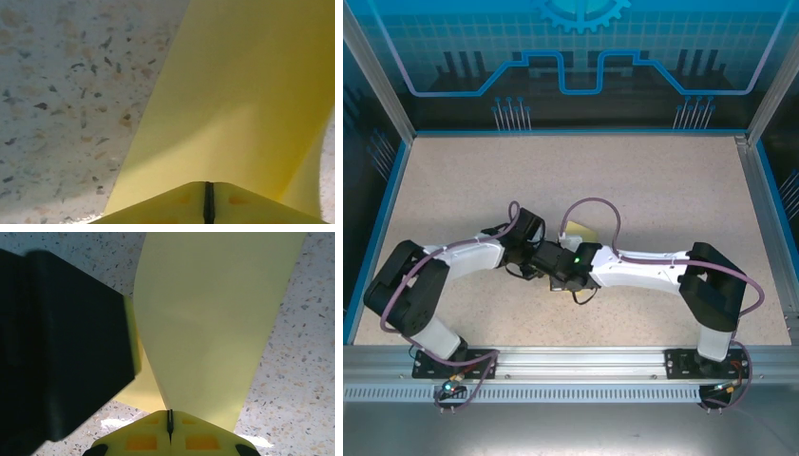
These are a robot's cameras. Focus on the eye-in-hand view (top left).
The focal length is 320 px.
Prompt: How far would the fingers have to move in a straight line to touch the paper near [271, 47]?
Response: 0.054 m

